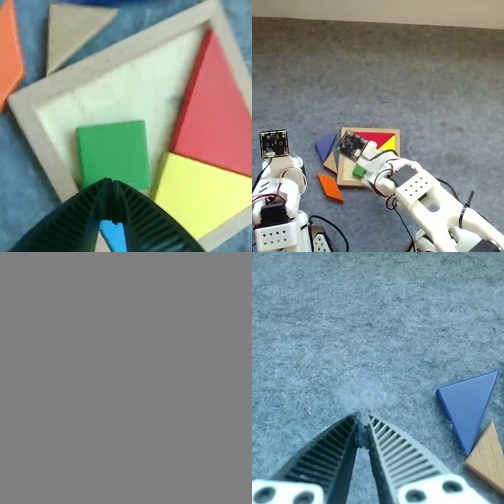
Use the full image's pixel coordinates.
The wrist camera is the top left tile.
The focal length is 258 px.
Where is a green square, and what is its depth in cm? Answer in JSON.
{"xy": [113, 152], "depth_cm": 13.1}
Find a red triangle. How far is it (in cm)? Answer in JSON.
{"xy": [219, 129], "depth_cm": 14.2}
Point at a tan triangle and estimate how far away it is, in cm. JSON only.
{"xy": [74, 26], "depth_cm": 12.9}
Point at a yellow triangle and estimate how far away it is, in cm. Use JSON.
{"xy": [208, 197], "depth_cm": 14.1}
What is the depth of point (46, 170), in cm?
12.8
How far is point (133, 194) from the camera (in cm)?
10.8
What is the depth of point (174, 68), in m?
0.145
